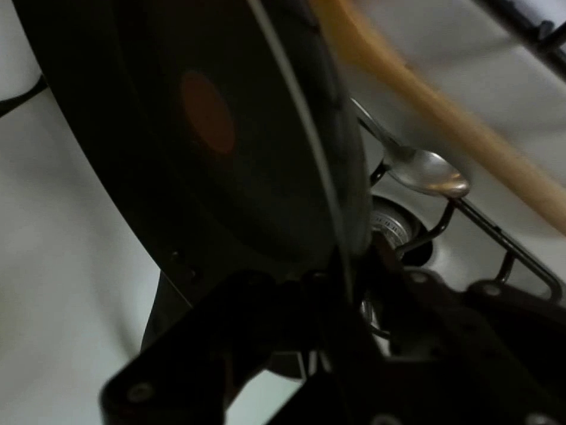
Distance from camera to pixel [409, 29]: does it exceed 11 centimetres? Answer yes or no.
yes
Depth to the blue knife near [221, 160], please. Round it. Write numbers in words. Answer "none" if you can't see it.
none
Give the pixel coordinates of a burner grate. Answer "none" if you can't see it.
[491, 230]
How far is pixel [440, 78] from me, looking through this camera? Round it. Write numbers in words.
twenty-four centimetres
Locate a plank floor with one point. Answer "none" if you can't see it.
none
